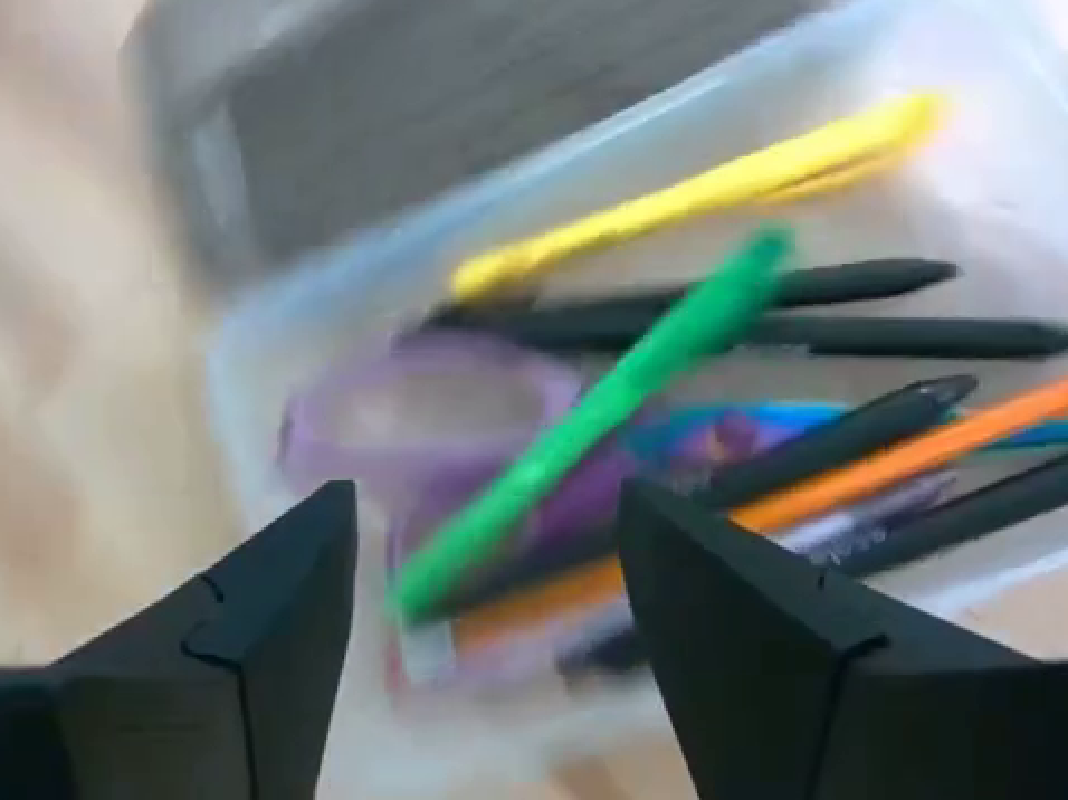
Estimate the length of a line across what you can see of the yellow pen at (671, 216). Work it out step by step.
Actual size ≈ 14.2 cm
Edge pixels: (451, 300), (944, 113)
Size in the image = √((944 - 451)² + (300 - 113)²) = 527 px
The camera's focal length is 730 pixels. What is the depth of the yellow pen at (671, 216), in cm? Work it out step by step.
Distance = focal length · actual size / size in the image = 730 · 14.2 / 527 = 19.7 cm
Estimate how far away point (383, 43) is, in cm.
26.7
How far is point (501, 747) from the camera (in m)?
0.189
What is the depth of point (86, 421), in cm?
26.3
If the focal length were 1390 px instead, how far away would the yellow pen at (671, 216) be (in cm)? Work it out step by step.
Distance = focal length · actual size / size in the image = 1390 · 14.2 / 527 = 37.5 cm
